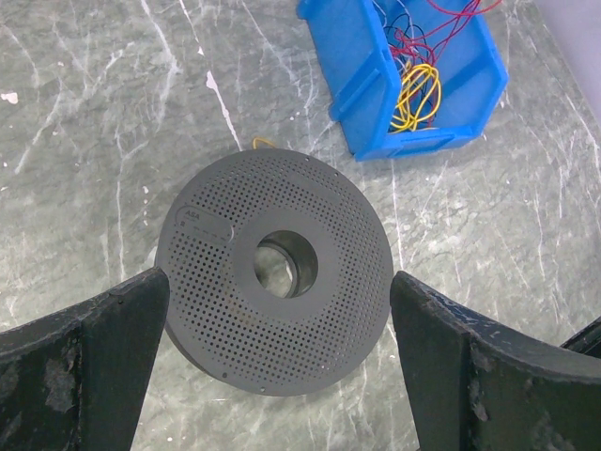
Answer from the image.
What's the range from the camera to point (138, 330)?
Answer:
12.0 cm.
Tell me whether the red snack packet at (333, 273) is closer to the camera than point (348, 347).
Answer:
There isn't a red snack packet in this view.
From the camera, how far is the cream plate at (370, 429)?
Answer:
I can't see the cream plate here.
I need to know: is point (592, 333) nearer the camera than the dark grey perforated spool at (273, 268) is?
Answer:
No.
